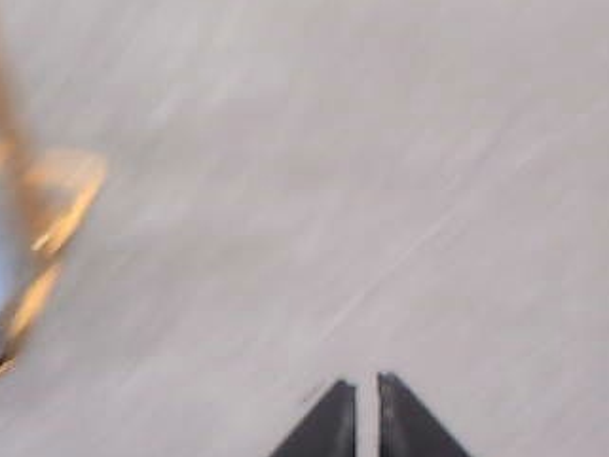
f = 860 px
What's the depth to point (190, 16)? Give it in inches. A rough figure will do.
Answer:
23
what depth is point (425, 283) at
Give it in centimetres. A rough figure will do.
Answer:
41
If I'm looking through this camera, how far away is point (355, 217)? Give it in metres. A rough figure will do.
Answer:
0.44
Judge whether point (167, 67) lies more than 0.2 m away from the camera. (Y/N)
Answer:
Y
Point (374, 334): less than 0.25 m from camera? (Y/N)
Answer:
N
